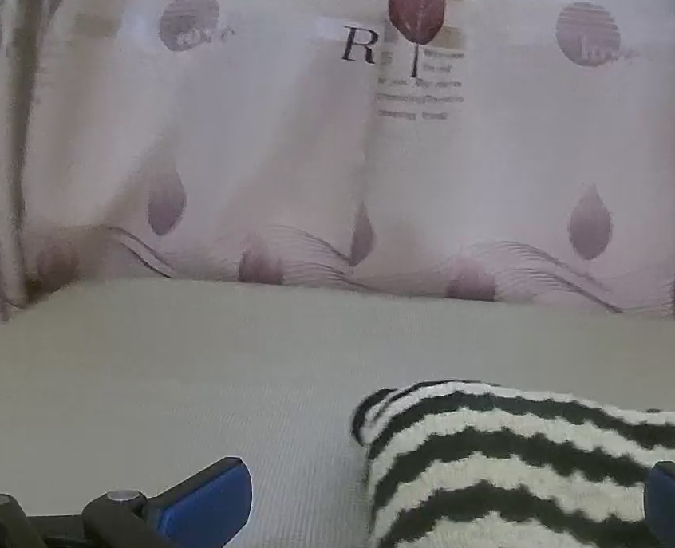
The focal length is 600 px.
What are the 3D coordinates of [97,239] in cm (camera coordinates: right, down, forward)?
(-30.7, -4.8, 71.8)

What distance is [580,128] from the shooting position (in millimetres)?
624

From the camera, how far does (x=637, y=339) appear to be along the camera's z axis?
1.905 feet

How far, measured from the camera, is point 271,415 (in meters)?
0.415

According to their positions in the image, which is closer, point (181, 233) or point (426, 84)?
point (426, 84)

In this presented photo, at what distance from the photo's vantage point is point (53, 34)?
0.590m

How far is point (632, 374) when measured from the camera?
0.494 m

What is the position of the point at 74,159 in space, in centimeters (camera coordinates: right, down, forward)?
(-32.5, -14.2, 67.1)

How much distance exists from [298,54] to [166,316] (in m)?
0.320

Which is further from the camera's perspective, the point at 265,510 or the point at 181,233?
the point at 181,233

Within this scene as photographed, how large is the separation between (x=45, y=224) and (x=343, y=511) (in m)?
0.567

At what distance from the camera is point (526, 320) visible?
62.4cm

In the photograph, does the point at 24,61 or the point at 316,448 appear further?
the point at 24,61

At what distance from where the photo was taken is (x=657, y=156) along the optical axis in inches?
24.37

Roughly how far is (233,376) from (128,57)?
0.407 meters

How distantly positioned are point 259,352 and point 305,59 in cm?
33.6

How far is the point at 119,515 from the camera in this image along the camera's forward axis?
0.088 meters

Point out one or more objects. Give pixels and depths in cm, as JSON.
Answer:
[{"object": "pale curtain", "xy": [329, 69], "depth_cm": 64.9}, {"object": "beige cushioned seat", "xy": [122, 396], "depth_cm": 43.9}]
